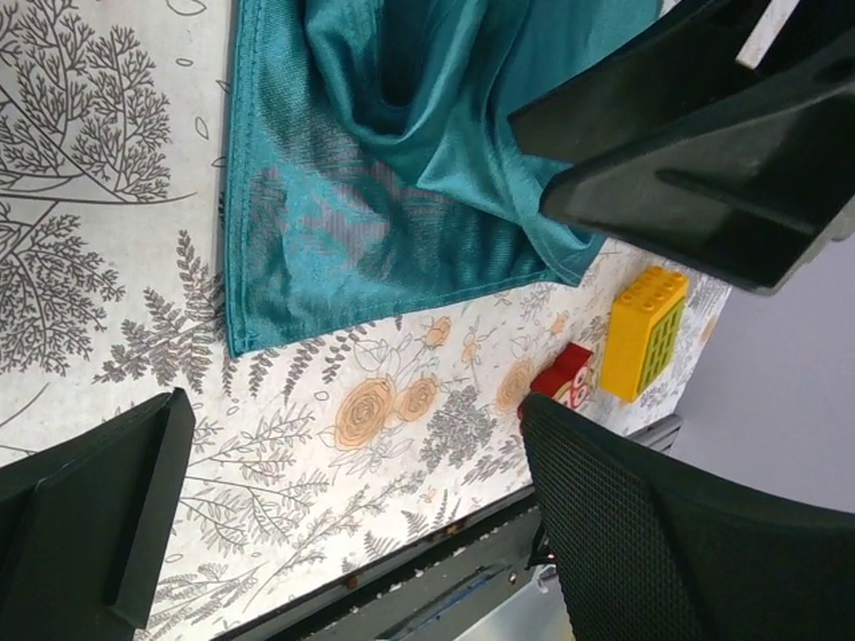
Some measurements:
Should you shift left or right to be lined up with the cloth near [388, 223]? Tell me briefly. Relative to the end effector, the cloth near [388, 223] falls on the right.
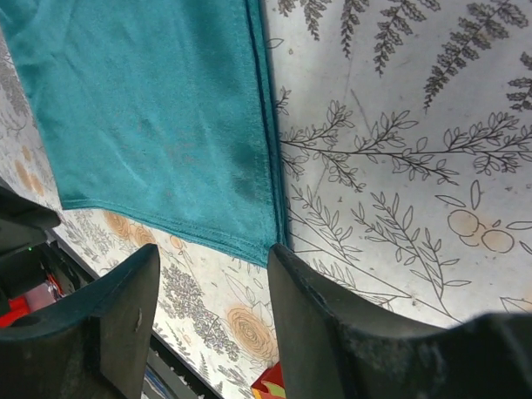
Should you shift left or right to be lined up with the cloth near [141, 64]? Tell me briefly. Relative to the end effector, the cloth near [141, 64] falls on the left.
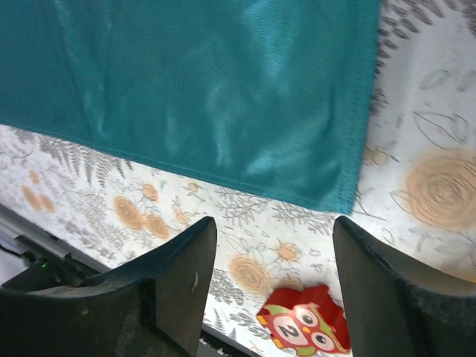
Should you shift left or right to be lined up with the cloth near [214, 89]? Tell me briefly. Relative to the end effector, the cloth near [214, 89] falls on the left.
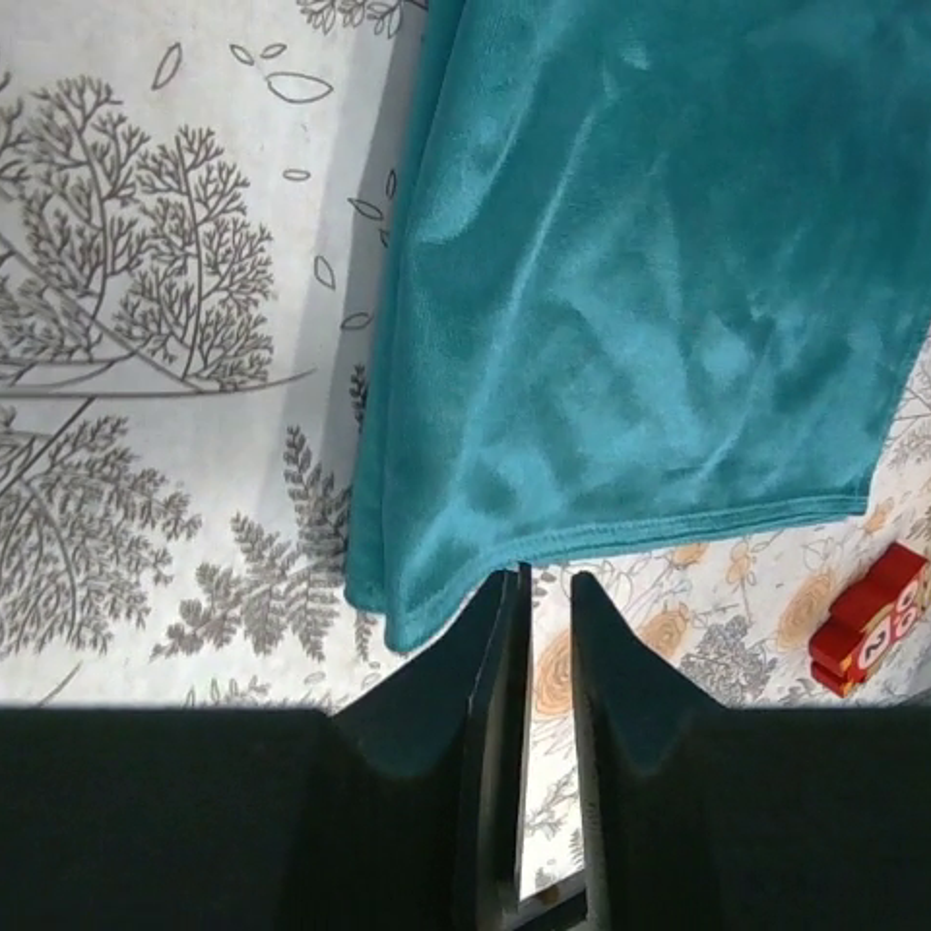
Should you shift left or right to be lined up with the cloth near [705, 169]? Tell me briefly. Relative to the end effector, the cloth near [705, 169] falls on the right.
